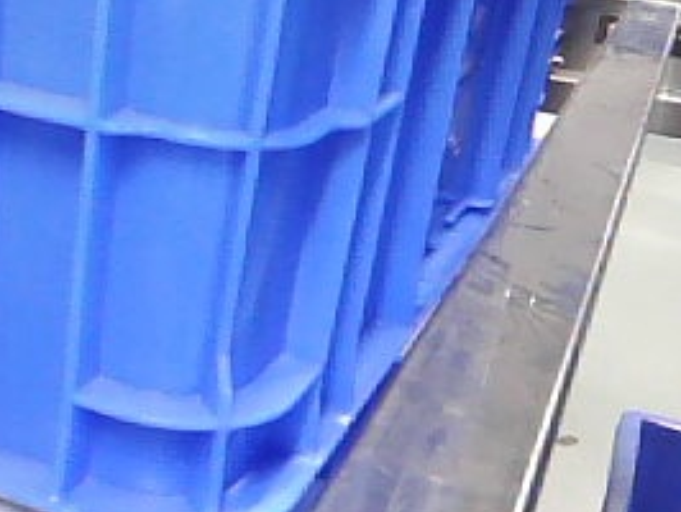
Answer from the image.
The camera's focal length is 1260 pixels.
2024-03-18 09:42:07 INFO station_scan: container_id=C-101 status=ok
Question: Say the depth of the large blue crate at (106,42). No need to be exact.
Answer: 21 cm

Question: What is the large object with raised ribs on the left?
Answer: It is a plastic crate.

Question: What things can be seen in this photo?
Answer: There is a big ribbed plastic crate, a scuffed metal strip beside it, a pale flat surface and part of a smaller bin.

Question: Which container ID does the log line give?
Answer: The log line gives the container ID as C-101.

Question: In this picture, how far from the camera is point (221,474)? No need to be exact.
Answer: 25 cm

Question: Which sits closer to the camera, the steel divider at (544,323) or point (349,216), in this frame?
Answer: point (349,216)

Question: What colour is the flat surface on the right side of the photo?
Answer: Pale grey or off-white.

